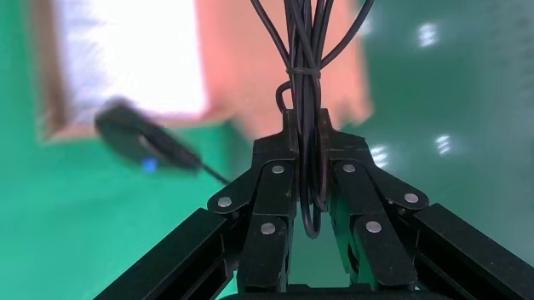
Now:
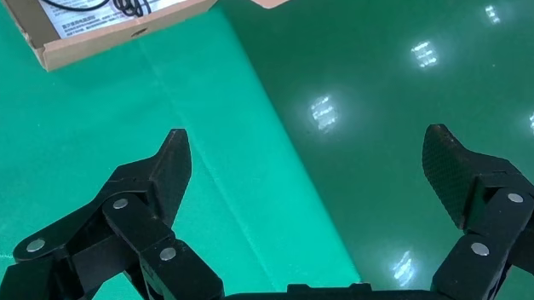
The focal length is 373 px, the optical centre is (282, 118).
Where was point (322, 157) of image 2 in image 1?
hidden
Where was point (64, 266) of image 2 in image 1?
on the gripper
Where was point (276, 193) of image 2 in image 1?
out of view
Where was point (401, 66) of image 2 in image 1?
hidden
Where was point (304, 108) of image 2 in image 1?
hidden
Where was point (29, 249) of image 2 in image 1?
on the gripper
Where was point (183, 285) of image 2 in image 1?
on the gripper
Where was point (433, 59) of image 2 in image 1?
hidden
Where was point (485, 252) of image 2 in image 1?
on the gripper
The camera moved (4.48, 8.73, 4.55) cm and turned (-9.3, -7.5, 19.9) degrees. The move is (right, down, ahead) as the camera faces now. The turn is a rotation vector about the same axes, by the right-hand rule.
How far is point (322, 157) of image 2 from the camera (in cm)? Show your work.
Same point in image 1: hidden, so can't triangulate
Depth by eye ≈ 46.5 cm
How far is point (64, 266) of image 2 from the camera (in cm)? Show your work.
Same point in image 1: it moves with the camera, so can't triangulate
Depth by eye ≈ 8.6 cm
